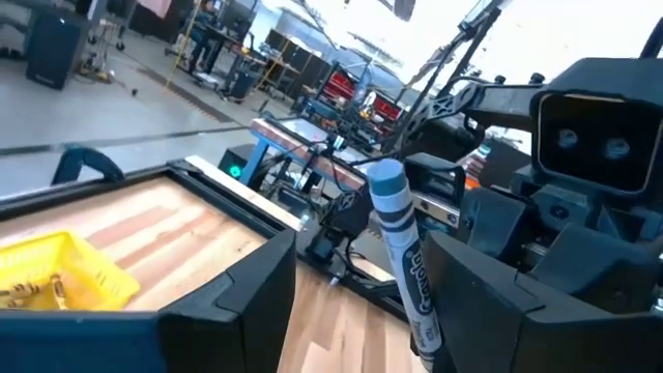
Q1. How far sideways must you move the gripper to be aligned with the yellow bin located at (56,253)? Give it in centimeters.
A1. 31.3 left

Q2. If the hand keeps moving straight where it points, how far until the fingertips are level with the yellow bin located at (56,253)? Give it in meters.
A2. 0.218

